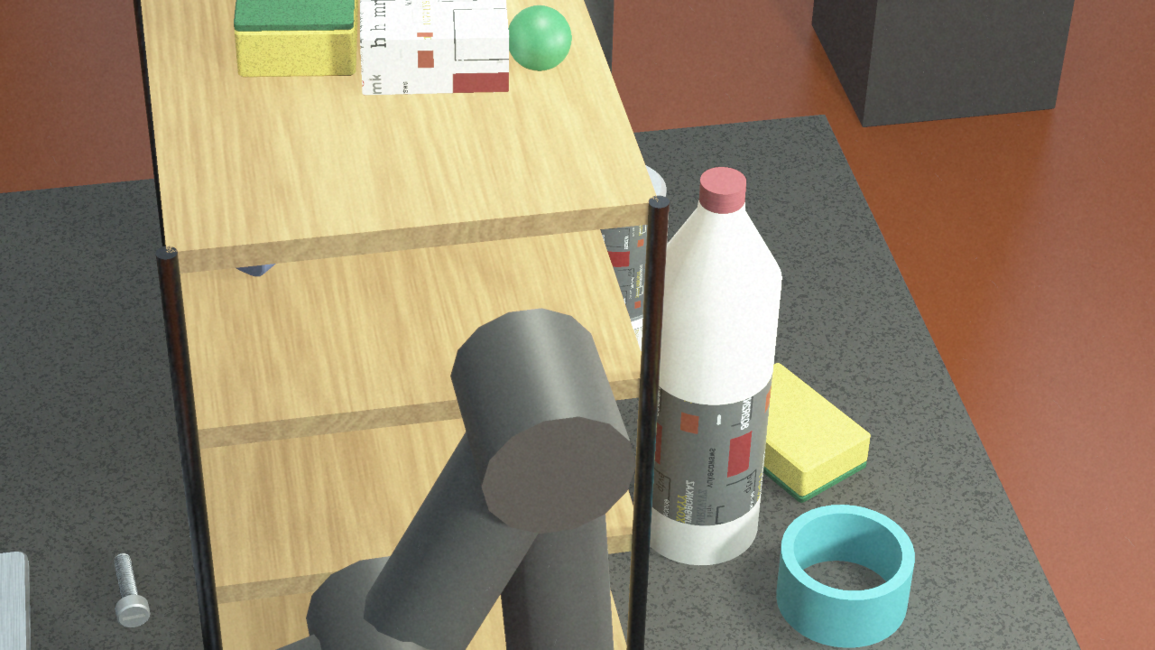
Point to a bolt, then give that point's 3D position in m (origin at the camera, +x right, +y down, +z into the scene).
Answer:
(130,599), at (-0.309, 0.190, 1.610)

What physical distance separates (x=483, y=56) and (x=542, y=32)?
0.039 m

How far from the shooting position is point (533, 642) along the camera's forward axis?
111.1 cm

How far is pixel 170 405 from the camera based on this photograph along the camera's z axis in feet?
5.902

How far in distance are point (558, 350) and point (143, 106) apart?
7.678 ft

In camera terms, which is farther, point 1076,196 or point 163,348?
point 1076,196

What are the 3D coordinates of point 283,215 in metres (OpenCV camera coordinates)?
(-0.165, -0.062, 1.308)

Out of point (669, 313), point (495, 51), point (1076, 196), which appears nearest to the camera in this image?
point (495, 51)

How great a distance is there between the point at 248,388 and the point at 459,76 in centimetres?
22.6

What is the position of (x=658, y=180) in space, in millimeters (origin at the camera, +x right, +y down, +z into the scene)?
(62, -112, 1793)

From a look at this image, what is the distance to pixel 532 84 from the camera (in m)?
1.413

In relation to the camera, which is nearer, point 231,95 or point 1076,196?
point 231,95

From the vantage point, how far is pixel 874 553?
65.65 inches

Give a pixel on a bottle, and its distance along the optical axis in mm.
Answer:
(714, 378), 1564 mm

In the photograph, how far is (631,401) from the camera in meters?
1.814

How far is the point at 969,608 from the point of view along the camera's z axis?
1.651 metres

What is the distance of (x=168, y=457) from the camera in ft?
5.756

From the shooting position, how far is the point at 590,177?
134.1 cm

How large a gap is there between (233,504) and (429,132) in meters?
0.298
